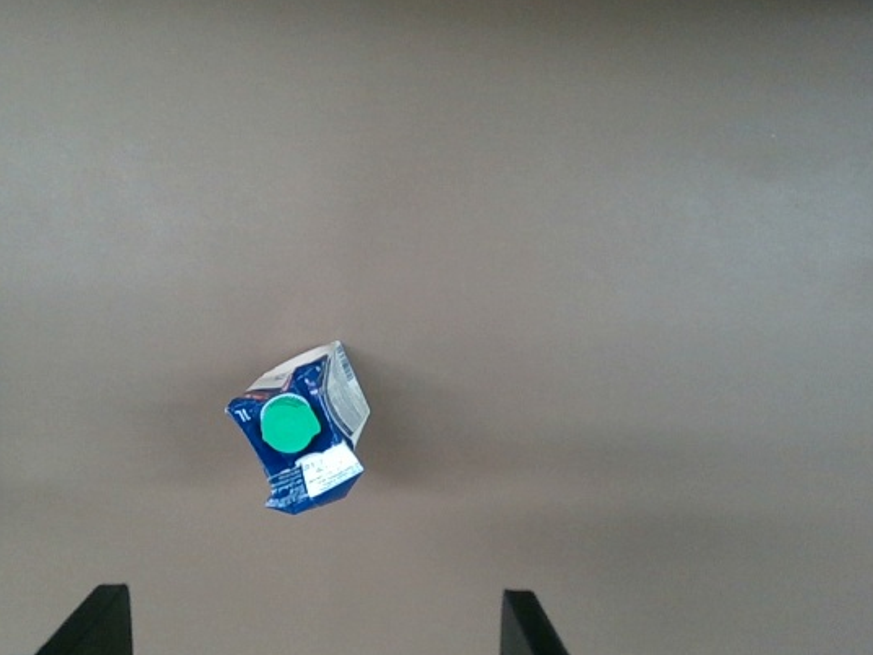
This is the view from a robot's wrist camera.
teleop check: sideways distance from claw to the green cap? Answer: 3.3 cm left.
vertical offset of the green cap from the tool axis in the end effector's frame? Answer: 0.4 cm up.
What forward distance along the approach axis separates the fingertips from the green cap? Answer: 22.8 cm.
